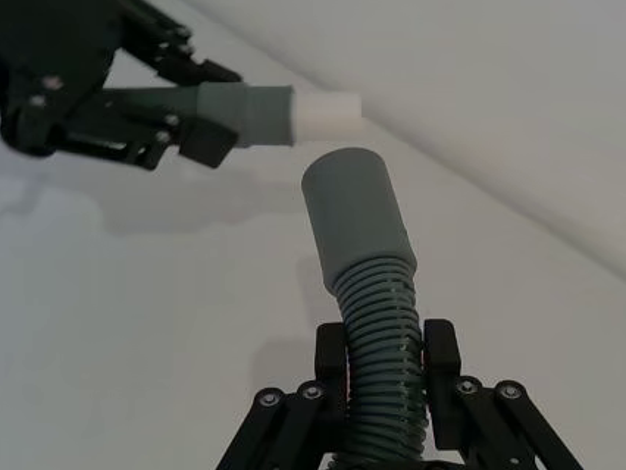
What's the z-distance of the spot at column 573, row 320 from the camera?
332 millimetres
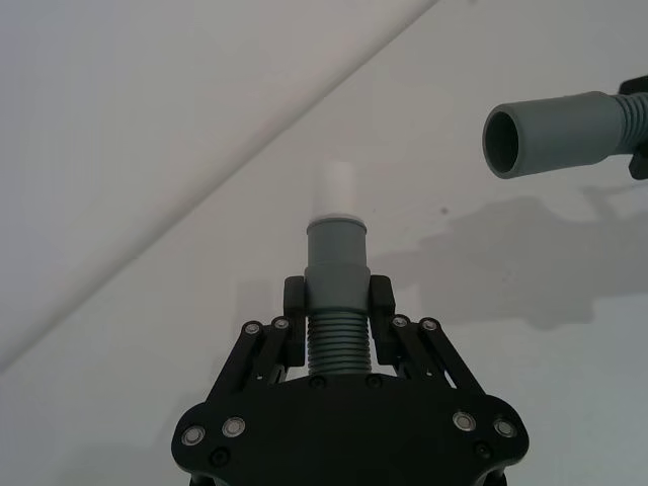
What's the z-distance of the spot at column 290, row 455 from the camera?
89 millimetres
